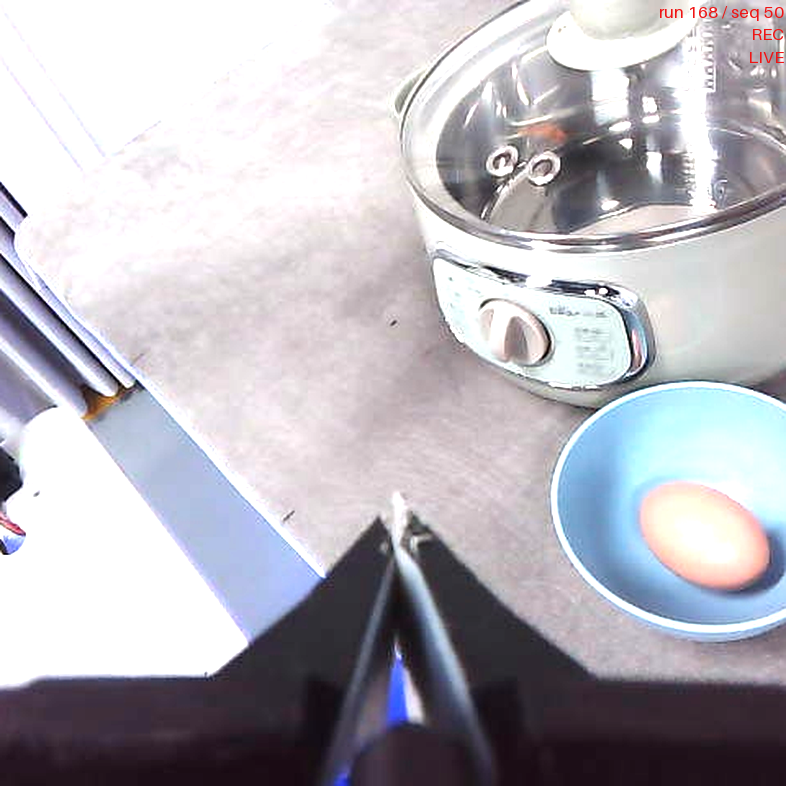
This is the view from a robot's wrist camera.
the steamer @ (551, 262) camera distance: 12.9 inches
